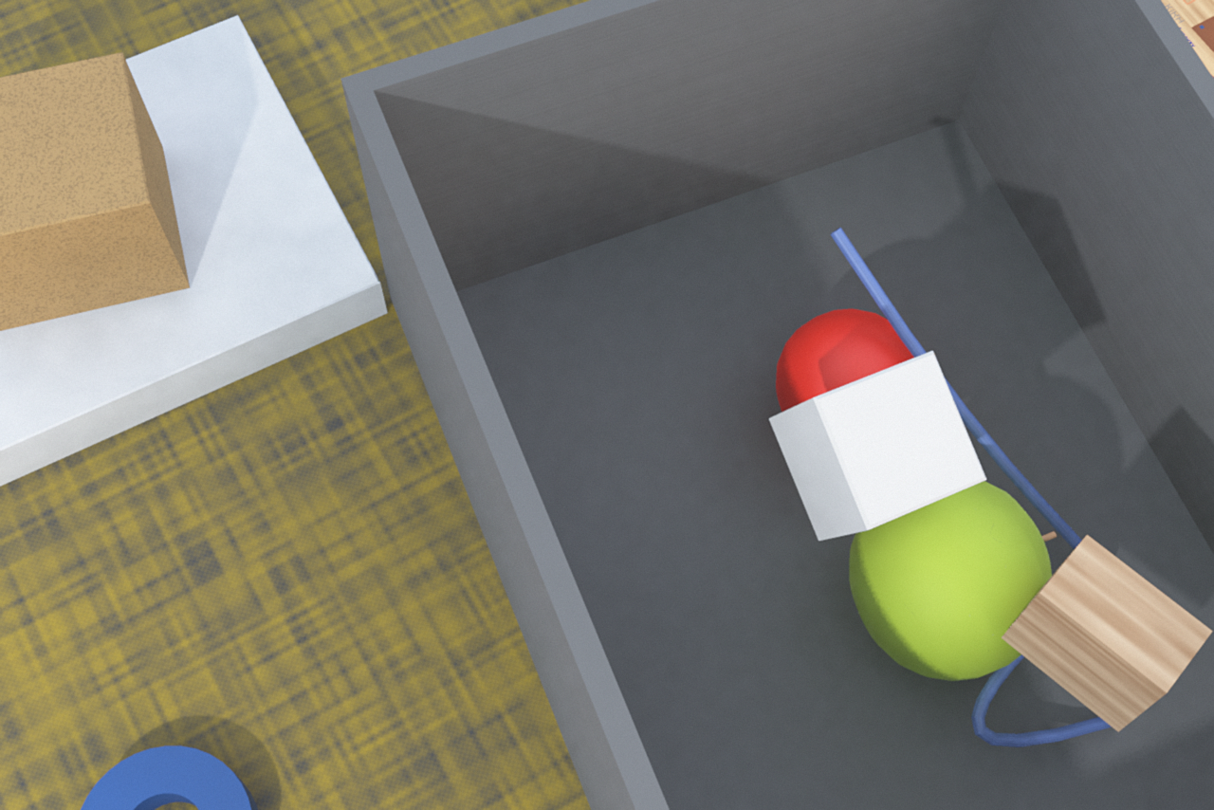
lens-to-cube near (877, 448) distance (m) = 0.557
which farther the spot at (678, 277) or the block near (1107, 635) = spot at (678, 277)
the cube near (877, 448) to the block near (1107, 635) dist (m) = 0.101
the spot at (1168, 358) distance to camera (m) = 0.663
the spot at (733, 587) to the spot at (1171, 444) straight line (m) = 0.201
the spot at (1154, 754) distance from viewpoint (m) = 0.646
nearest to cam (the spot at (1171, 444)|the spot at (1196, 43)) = spot at (1171, 444)
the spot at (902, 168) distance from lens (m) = 0.761
